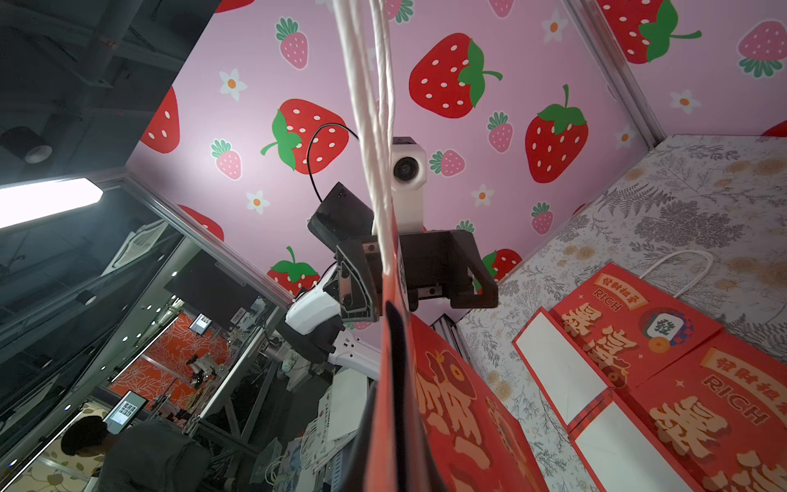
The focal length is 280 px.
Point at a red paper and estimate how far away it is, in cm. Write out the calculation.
Location: (635, 329)
Edge pixels: (596, 273), (671, 362)
Apparent span = sqrt((671 - 596)**2 + (362 - 273)**2) = 116 px
Real span ~ 19.8 cm
Depth = focal length * real span / apparent span = 280 * 19.8 / 116 = 47.8 cm
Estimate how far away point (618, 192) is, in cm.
69.0
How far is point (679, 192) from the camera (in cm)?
57.4
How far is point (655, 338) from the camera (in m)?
0.447
